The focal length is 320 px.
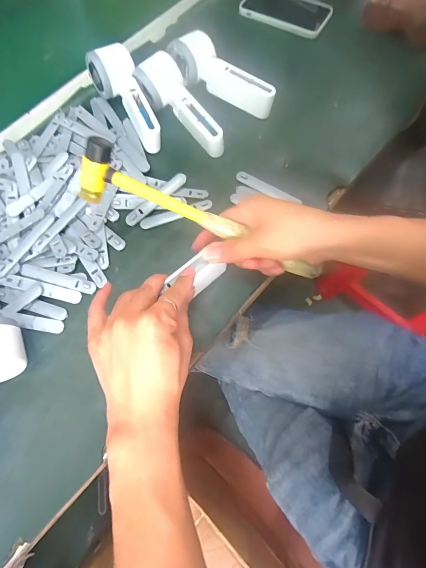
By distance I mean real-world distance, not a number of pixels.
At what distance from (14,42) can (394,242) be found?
100.3 centimetres

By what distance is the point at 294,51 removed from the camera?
52.7 cm

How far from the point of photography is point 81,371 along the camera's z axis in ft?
1.168

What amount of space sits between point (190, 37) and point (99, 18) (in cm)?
51.9

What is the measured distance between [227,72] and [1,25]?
0.688 metres

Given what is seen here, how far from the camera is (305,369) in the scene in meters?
0.450

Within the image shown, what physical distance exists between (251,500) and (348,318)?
530 mm

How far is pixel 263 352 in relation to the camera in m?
0.464

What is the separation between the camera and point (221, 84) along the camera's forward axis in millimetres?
458

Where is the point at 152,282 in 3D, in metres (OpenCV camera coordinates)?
(-0.061, -0.001, 0.323)

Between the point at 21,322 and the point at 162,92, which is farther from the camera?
the point at 162,92

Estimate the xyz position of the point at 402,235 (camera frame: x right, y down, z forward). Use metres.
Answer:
(0.181, -0.046, 0.305)

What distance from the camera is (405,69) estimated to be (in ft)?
1.643

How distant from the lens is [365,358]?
0.434 metres

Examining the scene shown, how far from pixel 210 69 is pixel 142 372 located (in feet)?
1.414

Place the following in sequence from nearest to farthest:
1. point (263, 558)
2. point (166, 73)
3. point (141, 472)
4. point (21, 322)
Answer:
point (141, 472), point (21, 322), point (166, 73), point (263, 558)

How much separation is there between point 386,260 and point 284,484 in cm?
31.3

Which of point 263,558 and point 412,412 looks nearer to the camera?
point 412,412

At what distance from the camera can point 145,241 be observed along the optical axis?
41.2 cm

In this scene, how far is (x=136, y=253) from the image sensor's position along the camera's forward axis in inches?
16.08

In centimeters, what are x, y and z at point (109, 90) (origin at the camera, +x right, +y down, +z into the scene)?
(-15.1, -28.3, 46.9)

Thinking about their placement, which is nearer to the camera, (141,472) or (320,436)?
(141,472)

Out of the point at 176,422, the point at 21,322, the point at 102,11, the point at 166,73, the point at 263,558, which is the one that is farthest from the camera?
the point at 102,11
